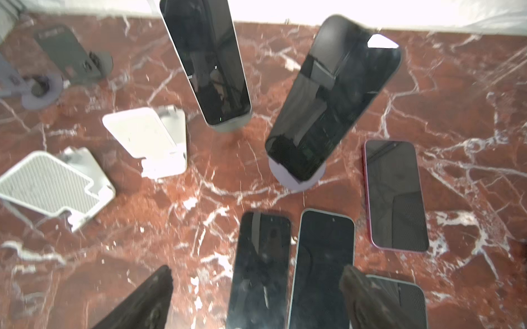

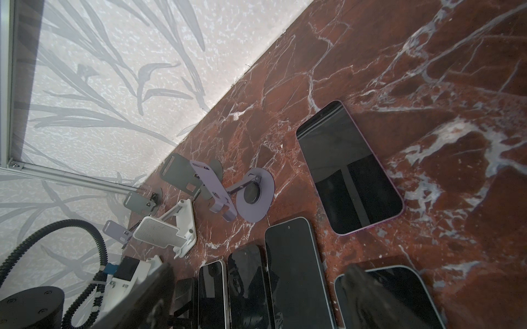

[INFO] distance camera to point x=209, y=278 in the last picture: 12.2 inches.
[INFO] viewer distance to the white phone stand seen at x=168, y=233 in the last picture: 14.4 inches.
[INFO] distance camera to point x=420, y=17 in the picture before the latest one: 15.7 inches.
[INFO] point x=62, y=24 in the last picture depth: 14.5 inches.
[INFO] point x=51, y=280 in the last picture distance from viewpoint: 23.8 inches.
